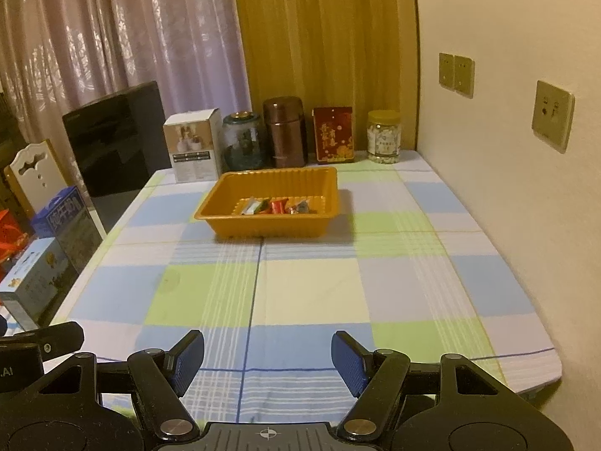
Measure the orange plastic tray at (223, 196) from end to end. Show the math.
Real size ≈ 28.1 cm
Opposite edges: (198, 206), (340, 201)
Apparent size = √((340 - 198)² + (206 - 201)²) = 142 px
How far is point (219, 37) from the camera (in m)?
1.328
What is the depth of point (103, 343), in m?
0.446
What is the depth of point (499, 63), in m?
0.367
